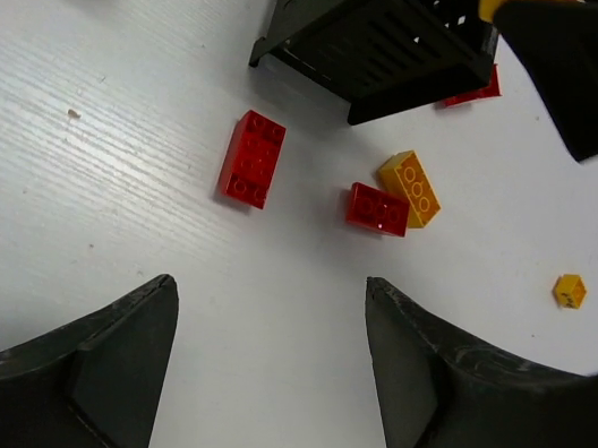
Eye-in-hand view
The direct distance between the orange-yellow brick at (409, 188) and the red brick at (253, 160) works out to 6.2 in.
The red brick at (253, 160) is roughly 1.4 in across.
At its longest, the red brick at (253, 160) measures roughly 2.4 in.
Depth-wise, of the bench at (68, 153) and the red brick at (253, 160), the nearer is the bench.
